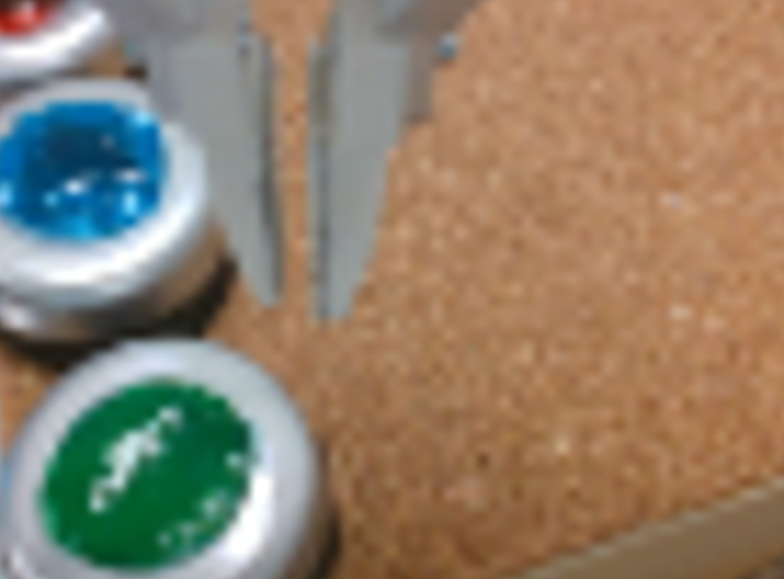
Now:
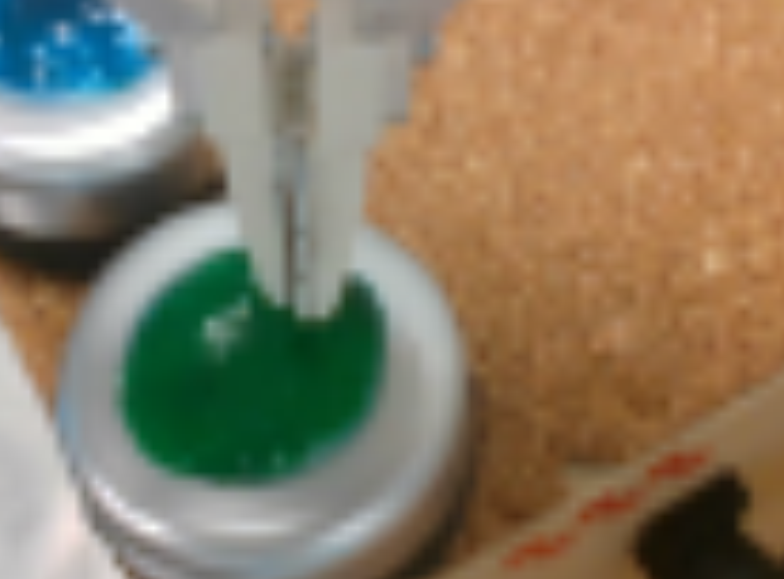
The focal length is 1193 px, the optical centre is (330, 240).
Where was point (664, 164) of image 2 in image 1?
[544, 356]
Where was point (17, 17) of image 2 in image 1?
[44, 168]
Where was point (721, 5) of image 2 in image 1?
[628, 230]
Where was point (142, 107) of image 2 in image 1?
[122, 254]
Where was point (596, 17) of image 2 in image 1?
[522, 220]
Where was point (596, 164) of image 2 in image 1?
[489, 346]
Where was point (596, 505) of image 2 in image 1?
out of view
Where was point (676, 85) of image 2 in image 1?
[570, 290]
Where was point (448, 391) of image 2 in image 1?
[296, 521]
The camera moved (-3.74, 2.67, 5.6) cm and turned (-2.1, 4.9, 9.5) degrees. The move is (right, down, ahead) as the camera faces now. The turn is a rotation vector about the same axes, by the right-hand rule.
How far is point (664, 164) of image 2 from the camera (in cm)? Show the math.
In image 1: (544, 356)
Lens distortion: small
With the camera's turn undone = (544, 356) rotated by (2.1, -4.9, -9.5) degrees = (452, 283)
Disparity in x = 452 - 664 = -212 px
Pixels from centre = 452 - 330 = 122 px
Depth = (focal length * move right - pixels from centre * move ahead) / disparity = (1193 * (-3.74) - 122 * 5.6) / (-212) = (-4461.82 - 683.2) / (-212) = -5145.02 / (-212) = 24.3 cm
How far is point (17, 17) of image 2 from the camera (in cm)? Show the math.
In image 1: (44, 168)
Lens distortion: small
With the camera's turn undone = (44, 168) rotated by (2.1, -4.9, -9.5) degrees = (-79, 180)
Disparity in y = 180 - 17 = 163 px
Pixels from centre = 180 - 240 = -60 px
Depth = (focal length * move down - pixels from centre * move ahead) / disparity = (1193 * 2.67 - (-60) * 5.6) / 163 = (3185.31 - (-336)) / 163 = 3521.31 / 163 = 21.6 cm
